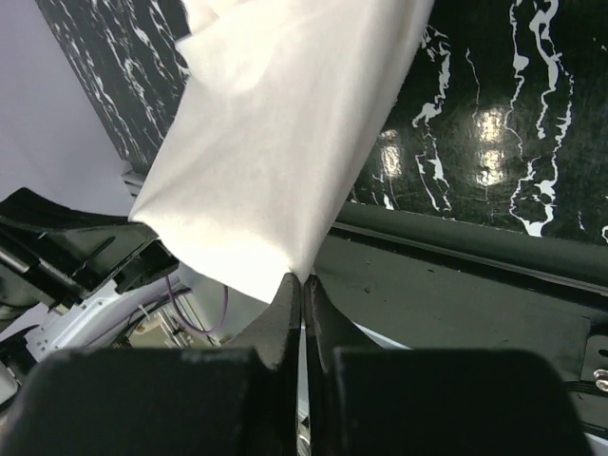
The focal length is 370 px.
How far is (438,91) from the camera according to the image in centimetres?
21.9

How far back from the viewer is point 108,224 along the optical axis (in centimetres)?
31.1

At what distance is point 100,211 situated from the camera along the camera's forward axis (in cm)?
76.1

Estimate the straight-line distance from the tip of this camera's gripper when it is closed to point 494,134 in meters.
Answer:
0.144

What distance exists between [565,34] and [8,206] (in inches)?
15.19

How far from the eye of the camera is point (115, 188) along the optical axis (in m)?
0.772

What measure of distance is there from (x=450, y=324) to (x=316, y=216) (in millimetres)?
221

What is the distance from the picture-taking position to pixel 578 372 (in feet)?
0.828

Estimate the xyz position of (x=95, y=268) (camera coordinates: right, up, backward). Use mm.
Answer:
(-188, -32, -327)

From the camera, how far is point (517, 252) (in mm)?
242

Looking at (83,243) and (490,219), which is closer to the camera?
(490,219)

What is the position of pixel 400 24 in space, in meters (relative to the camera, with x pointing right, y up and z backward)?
(0.040, 0.089, -0.158)

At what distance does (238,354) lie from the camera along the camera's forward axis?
3.5cm

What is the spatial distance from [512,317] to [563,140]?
0.137 m

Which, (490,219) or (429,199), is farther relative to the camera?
(429,199)

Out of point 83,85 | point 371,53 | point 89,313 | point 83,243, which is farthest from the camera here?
point 83,85

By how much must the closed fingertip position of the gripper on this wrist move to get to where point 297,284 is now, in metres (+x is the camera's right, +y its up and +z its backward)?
(-0.002, 0.001, 0.021)

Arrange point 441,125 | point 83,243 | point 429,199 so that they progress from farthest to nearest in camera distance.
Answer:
point 83,243
point 429,199
point 441,125

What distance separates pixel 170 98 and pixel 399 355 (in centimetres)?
48.6

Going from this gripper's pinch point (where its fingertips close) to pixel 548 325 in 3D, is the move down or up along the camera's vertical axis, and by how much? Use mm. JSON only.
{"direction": "down", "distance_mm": 44}

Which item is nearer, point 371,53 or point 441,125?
point 371,53

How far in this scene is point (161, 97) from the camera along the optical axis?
0.467 meters

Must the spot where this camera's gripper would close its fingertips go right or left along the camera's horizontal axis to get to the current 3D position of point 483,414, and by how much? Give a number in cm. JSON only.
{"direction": "right", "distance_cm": 1.6}

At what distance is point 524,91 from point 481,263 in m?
0.127

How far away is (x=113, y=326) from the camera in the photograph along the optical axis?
77.8 cm

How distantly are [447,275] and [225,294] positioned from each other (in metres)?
0.433

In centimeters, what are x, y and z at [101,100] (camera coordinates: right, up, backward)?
(-35.1, 22.4, -62.6)
